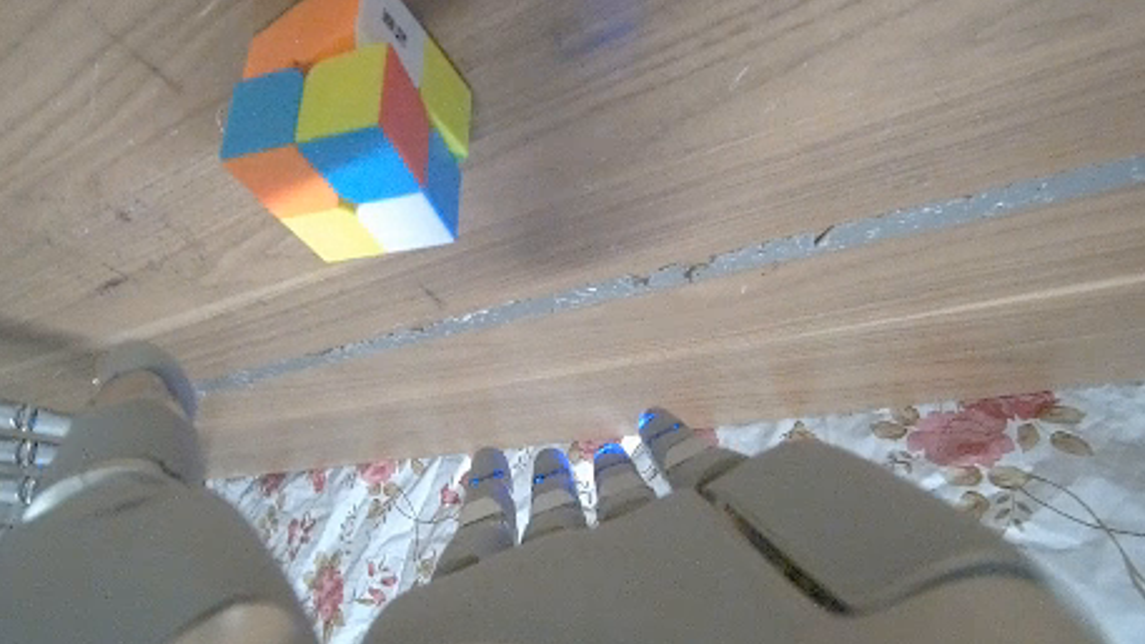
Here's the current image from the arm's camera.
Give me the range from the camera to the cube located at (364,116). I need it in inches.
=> 5.5 in
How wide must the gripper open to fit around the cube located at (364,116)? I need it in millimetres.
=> 34 mm
